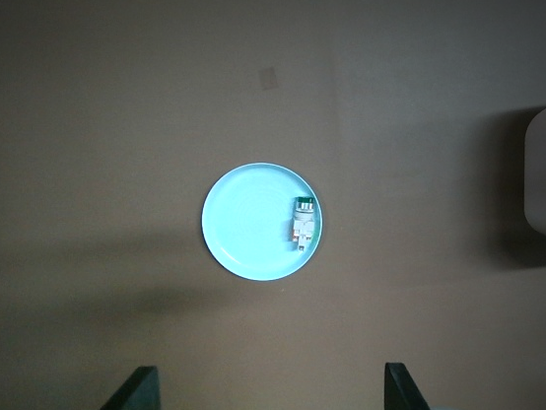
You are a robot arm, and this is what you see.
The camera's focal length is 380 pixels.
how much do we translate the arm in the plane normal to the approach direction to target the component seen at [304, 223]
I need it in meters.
right by 0.019 m and up by 0.035 m
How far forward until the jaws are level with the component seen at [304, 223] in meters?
0.410 m
